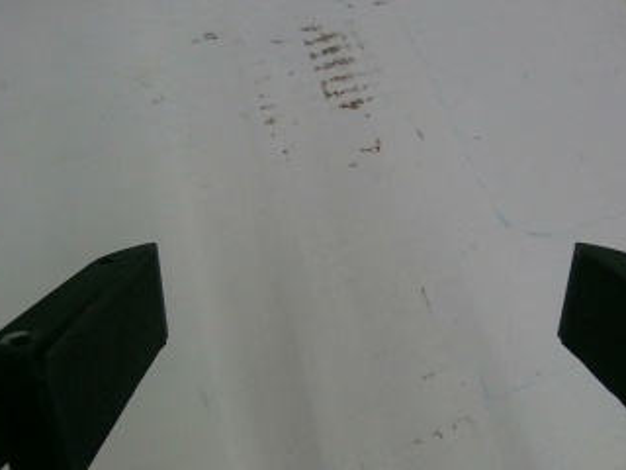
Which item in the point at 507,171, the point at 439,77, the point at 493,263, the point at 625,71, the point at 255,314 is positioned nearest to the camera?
the point at 255,314

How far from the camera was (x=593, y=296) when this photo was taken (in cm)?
8.5

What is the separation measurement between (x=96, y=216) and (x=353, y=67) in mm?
183

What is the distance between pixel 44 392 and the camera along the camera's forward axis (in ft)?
0.194

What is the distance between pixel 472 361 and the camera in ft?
0.735

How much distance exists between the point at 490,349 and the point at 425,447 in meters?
0.062

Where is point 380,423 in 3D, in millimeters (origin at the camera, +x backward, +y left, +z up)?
(-208, -33, -93)

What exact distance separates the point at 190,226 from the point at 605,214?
0.257m

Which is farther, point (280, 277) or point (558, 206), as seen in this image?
point (558, 206)

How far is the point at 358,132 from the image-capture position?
266 millimetres

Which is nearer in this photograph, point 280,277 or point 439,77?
point 280,277

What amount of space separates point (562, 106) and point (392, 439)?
25.2 cm

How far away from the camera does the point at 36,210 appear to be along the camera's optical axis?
8.87 inches

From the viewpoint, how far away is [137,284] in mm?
83

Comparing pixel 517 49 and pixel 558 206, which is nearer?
pixel 558 206

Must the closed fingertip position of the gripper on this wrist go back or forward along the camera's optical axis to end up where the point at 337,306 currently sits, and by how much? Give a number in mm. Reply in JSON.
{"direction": "forward", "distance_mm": 114}

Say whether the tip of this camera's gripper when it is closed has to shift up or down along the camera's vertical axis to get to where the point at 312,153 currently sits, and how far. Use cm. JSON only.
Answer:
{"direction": "up", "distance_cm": 5.5}

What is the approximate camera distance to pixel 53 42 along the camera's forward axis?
0.861 ft

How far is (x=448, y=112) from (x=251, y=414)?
0.219m

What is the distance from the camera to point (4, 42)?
10.17 inches

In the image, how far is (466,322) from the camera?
231 millimetres

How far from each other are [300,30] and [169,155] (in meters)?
0.127

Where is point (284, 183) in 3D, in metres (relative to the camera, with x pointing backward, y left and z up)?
(-0.248, 0.016, 0.030)

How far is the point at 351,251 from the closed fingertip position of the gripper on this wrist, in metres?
0.126

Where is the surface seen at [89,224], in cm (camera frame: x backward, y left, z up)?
(-22.6, 11.8, 0.6)

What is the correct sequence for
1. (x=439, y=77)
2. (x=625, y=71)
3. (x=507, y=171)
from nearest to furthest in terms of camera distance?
1. (x=507, y=171)
2. (x=439, y=77)
3. (x=625, y=71)

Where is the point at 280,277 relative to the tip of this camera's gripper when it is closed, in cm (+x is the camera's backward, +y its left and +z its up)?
(-11.6, 2.9, -1.6)
